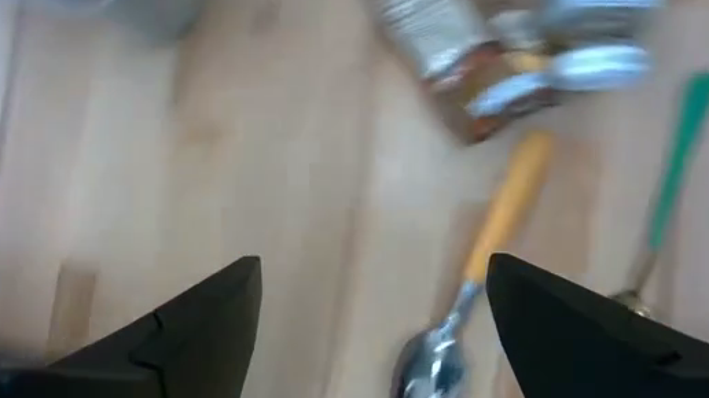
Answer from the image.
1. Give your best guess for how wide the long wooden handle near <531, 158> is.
0.8 in
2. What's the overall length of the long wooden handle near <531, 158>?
3.7 in
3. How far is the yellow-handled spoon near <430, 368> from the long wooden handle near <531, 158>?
5.2 in
